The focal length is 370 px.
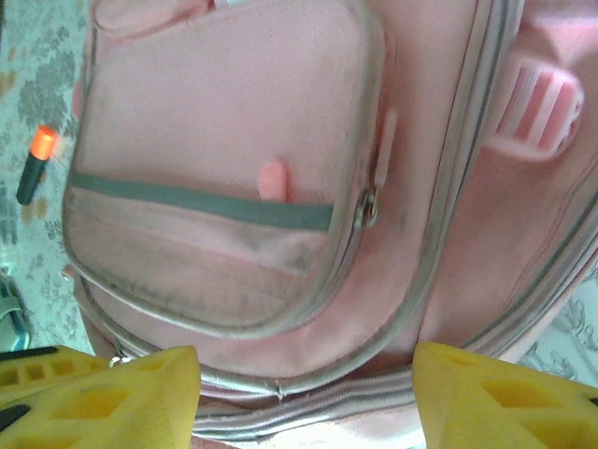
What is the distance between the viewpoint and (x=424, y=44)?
13.3 centimetres

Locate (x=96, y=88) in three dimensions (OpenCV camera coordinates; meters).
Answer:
(-0.138, -0.091, 0.242)

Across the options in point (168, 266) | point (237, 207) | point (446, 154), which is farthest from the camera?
point (168, 266)

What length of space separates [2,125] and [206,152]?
0.540 metres

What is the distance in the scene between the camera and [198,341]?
17.0 cm

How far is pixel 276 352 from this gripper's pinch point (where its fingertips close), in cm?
6.2

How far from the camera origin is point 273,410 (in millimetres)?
162

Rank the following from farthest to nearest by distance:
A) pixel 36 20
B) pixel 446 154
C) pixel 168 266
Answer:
1. pixel 36 20
2. pixel 168 266
3. pixel 446 154

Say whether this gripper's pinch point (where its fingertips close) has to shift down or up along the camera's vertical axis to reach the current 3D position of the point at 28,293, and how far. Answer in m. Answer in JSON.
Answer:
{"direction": "down", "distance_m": 0.051}

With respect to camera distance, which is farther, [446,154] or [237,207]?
[237,207]

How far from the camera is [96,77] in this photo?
24.4cm

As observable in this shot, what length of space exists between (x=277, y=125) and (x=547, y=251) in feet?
0.381

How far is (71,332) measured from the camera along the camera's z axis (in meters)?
0.392

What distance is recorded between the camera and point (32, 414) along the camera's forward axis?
62mm

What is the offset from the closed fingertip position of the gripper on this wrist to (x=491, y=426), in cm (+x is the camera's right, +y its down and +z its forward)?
(2.9, -0.3, -3.6)

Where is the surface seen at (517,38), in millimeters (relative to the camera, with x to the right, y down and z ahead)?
(79, -68, 131)

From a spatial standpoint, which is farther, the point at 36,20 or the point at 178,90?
the point at 36,20

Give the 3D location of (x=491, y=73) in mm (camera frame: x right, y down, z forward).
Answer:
(66, -53, 126)

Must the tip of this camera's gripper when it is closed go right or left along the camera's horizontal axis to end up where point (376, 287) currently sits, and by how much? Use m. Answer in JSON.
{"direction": "right", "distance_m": 0.027}

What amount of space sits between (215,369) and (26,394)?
98 mm

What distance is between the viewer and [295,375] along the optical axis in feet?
0.489

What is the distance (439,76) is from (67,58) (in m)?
0.467

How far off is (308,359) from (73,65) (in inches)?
17.83

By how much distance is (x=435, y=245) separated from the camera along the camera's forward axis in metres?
0.131

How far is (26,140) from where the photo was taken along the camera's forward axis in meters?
0.479

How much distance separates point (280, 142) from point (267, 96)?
0.023 meters
